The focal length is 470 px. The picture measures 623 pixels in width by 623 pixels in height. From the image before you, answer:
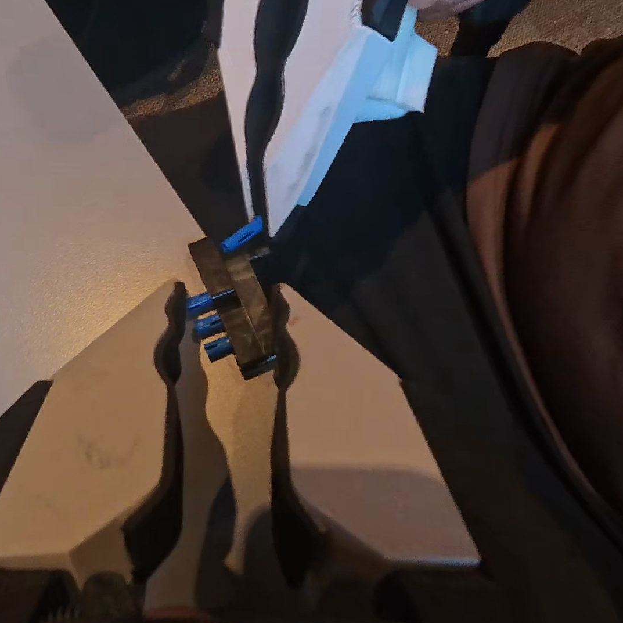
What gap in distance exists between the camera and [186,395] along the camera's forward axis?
0.142 meters

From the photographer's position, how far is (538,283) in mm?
241

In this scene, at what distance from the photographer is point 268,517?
0.136 meters

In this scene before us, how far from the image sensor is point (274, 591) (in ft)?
0.430

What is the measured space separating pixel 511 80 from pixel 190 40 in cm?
84.9

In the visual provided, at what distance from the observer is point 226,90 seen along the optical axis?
15.9 cm

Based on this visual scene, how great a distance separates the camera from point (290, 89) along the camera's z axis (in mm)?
141

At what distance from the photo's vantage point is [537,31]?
1.161 metres

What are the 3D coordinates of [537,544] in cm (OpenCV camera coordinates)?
(3.0, 3.3, 7.0)

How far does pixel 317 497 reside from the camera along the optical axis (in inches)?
2.81

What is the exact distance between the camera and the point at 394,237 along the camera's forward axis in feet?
0.888

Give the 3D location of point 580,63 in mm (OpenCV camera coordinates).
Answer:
(144, -138, 302)

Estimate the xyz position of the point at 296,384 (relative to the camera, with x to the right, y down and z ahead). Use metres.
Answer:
(-0.004, 0.015, 0.094)
